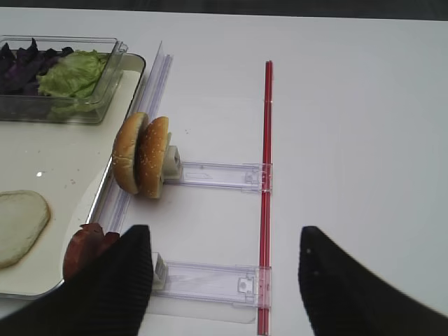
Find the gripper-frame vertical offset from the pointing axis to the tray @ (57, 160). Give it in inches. 3.4 inches down.
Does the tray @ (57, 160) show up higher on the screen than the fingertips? Yes.
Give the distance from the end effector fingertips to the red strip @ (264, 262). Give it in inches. 9.5 inches.
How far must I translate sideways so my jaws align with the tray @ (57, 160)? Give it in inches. 8.2 inches left.
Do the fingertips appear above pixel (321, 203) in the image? No.
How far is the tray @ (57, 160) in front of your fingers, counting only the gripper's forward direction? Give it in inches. 11.8 inches.
